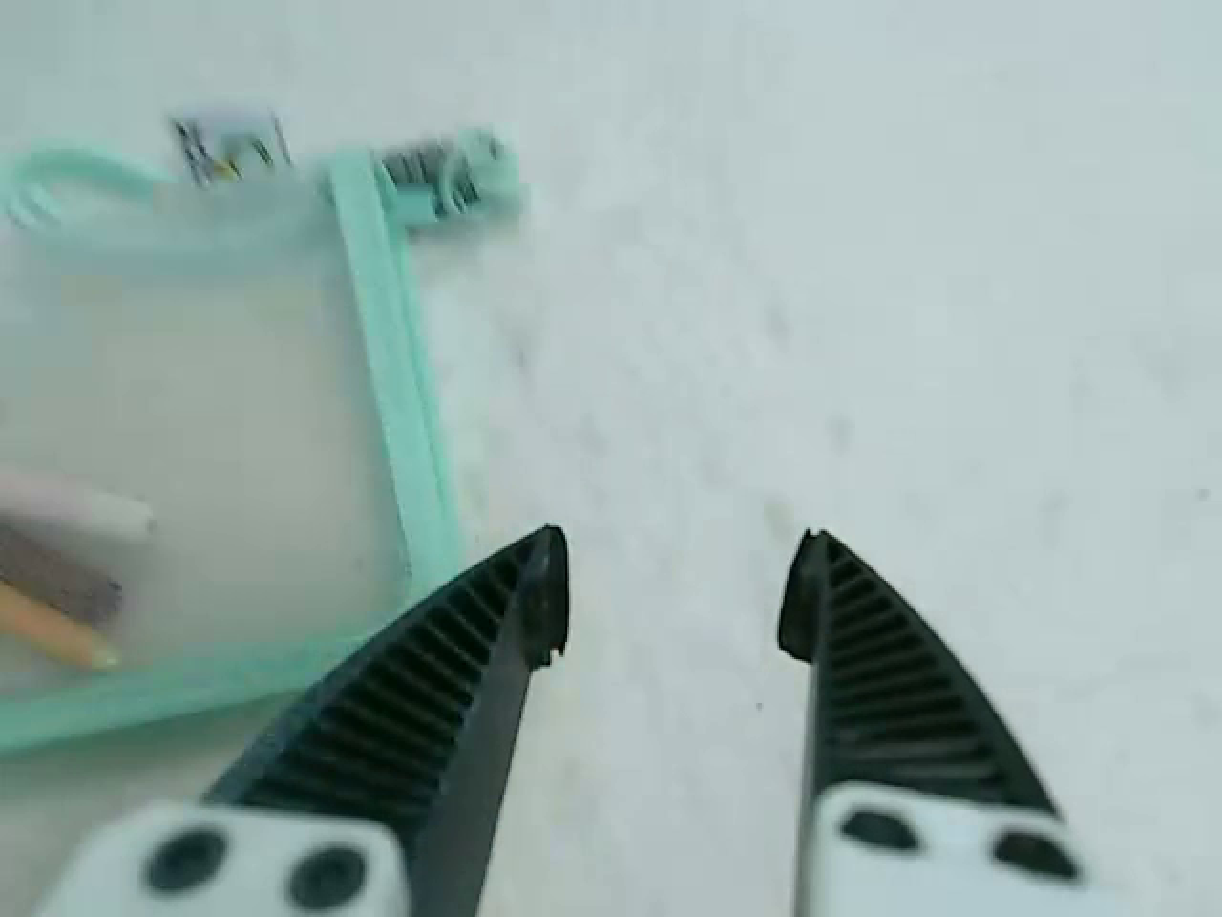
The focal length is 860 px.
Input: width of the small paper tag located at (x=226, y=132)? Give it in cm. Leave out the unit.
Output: 3.0
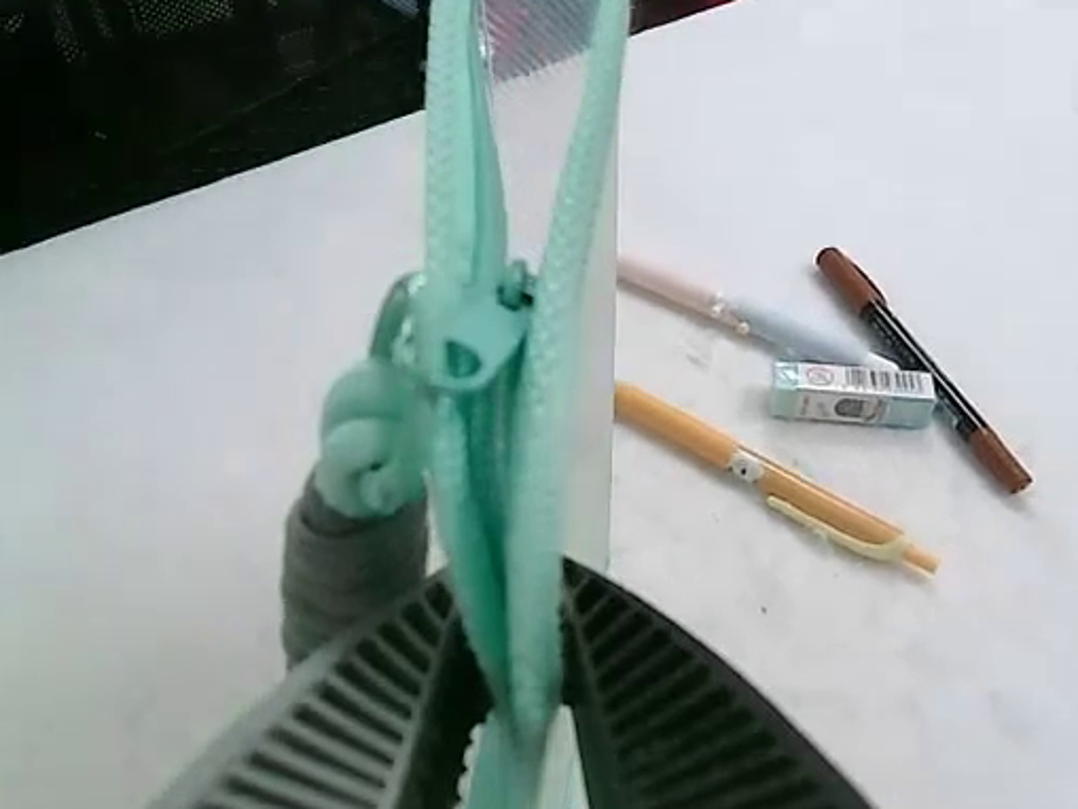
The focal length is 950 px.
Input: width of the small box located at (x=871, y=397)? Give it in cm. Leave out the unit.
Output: 2.2
